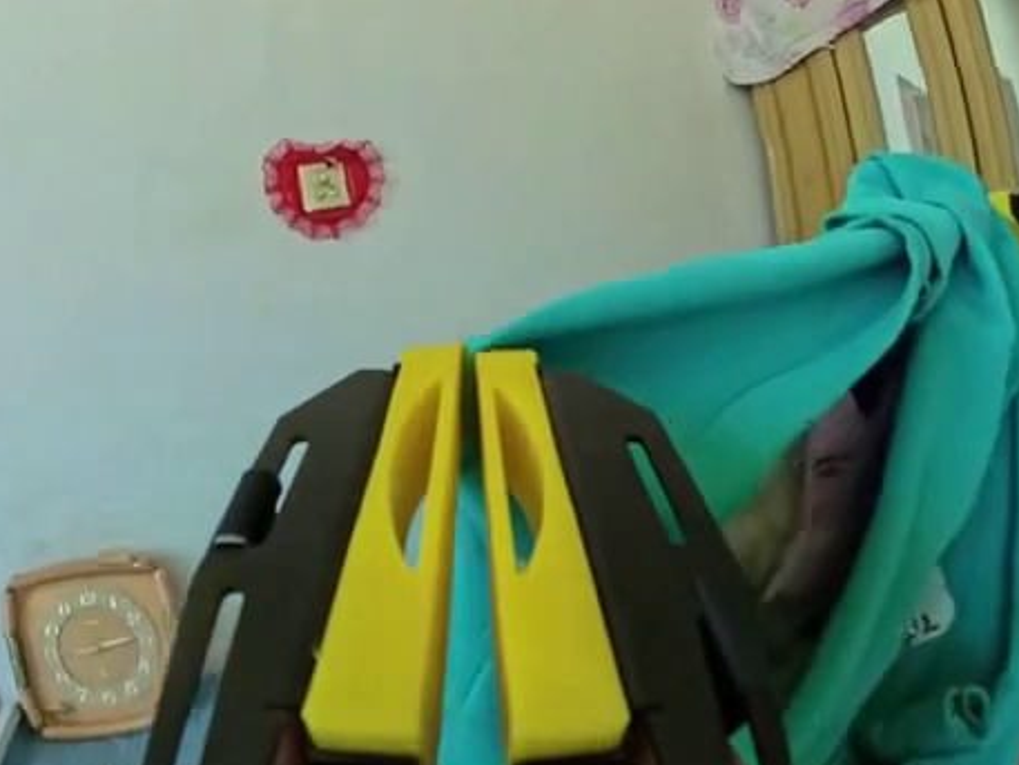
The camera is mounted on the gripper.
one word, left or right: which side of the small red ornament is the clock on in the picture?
Left
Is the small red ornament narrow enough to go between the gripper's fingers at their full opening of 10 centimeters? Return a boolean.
False
